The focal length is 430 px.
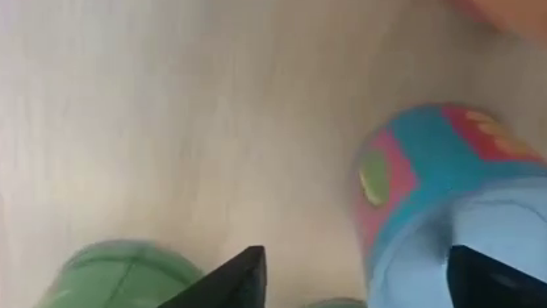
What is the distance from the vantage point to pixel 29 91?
15.2cm

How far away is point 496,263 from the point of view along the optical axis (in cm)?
8.5

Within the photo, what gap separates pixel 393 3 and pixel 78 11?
0.097 meters

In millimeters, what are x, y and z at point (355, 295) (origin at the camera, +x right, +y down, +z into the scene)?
(36, 61, 177)

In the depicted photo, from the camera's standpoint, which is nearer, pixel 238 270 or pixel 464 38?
pixel 238 270

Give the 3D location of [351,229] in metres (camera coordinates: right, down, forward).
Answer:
(0.031, 0.030, 0.165)

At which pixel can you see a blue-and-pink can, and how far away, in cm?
[458,231], 10.6 cm

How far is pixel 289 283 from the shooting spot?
177 millimetres

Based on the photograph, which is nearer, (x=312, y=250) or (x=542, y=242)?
(x=542, y=242)

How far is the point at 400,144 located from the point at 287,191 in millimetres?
50

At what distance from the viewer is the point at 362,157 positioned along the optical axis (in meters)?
0.149

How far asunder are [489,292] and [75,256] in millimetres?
156

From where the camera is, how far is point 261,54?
14.2 cm

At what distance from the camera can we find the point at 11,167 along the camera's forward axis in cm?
16.4

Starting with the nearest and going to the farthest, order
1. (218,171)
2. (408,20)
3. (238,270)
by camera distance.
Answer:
(238,270) < (408,20) < (218,171)

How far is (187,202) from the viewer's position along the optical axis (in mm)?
165

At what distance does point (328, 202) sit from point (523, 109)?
3.04 inches

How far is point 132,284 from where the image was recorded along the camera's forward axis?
0.149 metres
